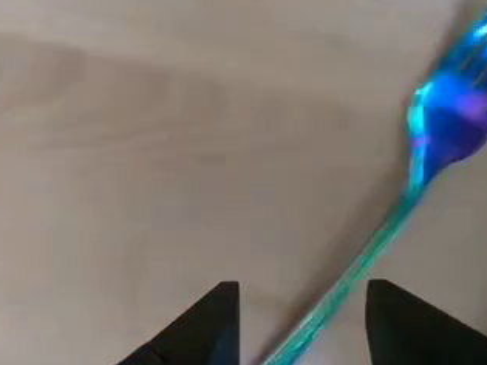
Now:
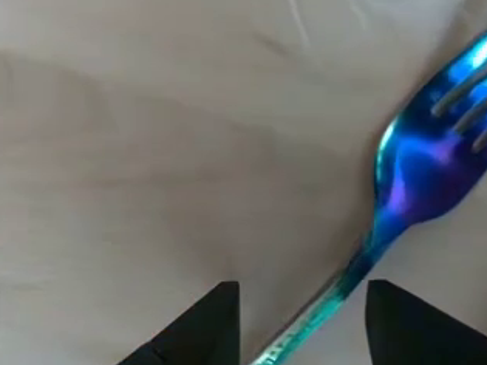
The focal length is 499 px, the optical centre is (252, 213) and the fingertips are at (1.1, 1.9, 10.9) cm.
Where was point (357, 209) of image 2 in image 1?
[397, 158]
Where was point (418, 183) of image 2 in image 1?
[446, 132]
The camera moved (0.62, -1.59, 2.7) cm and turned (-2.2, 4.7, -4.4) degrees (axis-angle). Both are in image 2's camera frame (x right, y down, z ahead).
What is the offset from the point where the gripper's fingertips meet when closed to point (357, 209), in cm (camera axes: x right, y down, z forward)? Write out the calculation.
Match in image 1: (397, 158)
Lens distortion: small
Without the rotation = (397, 158) rotated by (2.2, -4.7, 4.4) degrees = (359, 149)
Disparity in y = 149 − 209 = -60 px
Pixels from centre = 149 − 213 = -64 px
Depth = (focal length × move down − pixels from centre × move ahead) / disparity = (499 × (-1.59) − (-64) × 2.7) / (-60) = (-793.41 − (-172.8)) / (-60) = -620.61 / (-60) = 10.3 cm
Right of the camera = (x − centre x) × depth / focal length = (357 − 252) × 10.3 / 499 = 2.2 cm
Down from the camera = (y − centre y) × depth / focal length = (209 − 213) × 10.3 / 499 = -0.1 cm
From the fingertips = (right, down, depth) − fingertips = (2.2, -0.1, 10.3) − (1.1, 1.9, 10.9) = (1.1, -2.0, -0.6) cm
Would the fingertips close on that exact spot? no
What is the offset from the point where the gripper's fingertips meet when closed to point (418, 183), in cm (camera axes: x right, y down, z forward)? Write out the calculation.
Match in image 1: (446, 132)
Lens distortion: small
Without the rotation = (446, 132) rotated by (2.2, -4.7, 4.4) degrees = (407, 128)
Disparity in y = 128 − 183 = -55 px
Pixels from centre = 128 − 213 = -85 px
Depth = (focal length × move down − pixels from centre × move ahead) / disparity = (499 × (-1.59) − (-85) × 2.7) / (-55) = (-793.41 − (-229.5)) / (-55) = -563.91 / (-55) = 10.3 cm
Right of the camera = (x − centre x) × depth / focal length = (418 − 252) × 10.3 / 499 = 3.4 cm
Down from the camera = (y − centre y) × depth / focal length = (183 − 213) × 10.3 / 499 = -0.6 cm
From the fingertips = (right, down, depth) − fingertips = (3.4, -0.6, 10.3) − (1.1, 1.9, 10.9) = (2.3, -2.5, -0.6) cm
Would the fingertips close on that exact spot? no
